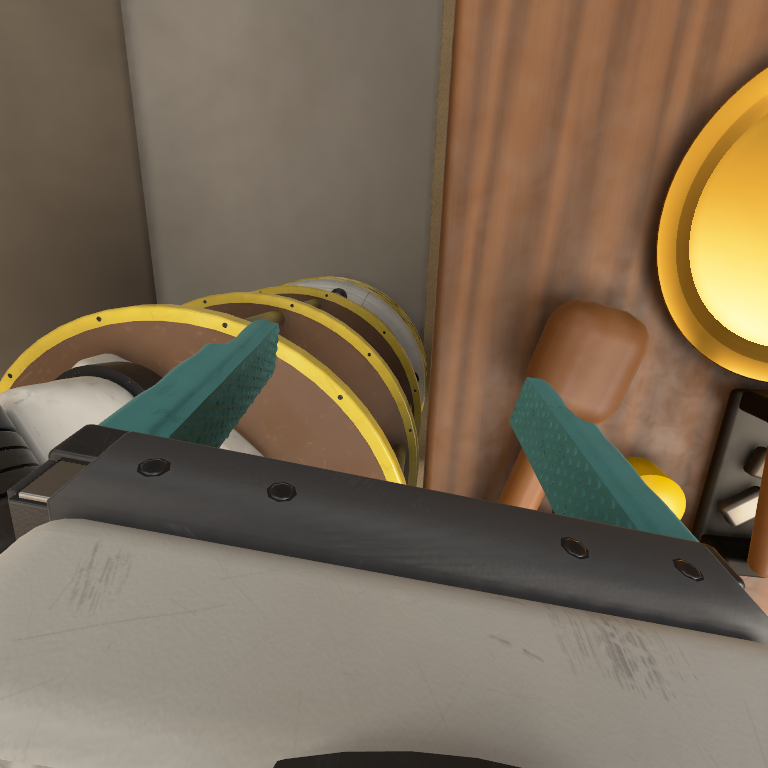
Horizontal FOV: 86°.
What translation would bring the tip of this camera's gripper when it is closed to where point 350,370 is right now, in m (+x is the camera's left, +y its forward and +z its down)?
(0.062, 0.491, -0.018)

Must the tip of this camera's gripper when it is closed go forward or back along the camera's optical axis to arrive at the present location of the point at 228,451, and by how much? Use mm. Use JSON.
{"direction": "back", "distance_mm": 112}

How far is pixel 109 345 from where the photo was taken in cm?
46.3

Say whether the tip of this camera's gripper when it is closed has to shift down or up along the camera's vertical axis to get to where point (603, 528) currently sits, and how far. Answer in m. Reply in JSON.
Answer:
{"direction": "down", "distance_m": 0.031}

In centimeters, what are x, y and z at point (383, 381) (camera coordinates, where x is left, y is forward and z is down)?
(0.1, 67.6, -0.4)

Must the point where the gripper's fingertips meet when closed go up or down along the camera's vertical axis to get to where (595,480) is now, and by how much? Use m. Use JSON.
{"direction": "down", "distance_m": 0.032}

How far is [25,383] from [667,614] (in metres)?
0.64

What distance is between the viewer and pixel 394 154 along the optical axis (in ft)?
3.89

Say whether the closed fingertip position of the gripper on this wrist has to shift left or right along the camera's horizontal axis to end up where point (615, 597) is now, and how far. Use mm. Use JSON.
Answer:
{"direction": "right", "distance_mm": 28}

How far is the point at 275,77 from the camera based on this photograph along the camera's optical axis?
1.17 metres

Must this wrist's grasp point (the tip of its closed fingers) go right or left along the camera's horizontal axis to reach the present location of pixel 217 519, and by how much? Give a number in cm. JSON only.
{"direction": "left", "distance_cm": 3.1}

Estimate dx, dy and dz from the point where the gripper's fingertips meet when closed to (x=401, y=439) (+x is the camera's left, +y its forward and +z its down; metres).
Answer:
(-0.023, 0.515, 0.099)

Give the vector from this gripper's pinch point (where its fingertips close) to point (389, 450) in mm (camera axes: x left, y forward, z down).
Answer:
(1, 285, 80)

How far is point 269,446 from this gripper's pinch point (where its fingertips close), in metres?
0.33

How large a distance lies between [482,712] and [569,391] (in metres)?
0.46

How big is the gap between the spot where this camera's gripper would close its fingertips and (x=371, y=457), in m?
0.29

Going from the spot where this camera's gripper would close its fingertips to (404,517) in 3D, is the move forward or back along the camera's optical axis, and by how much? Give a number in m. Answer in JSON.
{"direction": "back", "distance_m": 0.117}

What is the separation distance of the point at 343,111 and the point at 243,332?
1262 mm

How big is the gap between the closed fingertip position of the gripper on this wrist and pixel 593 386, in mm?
348

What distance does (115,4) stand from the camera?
1138 mm
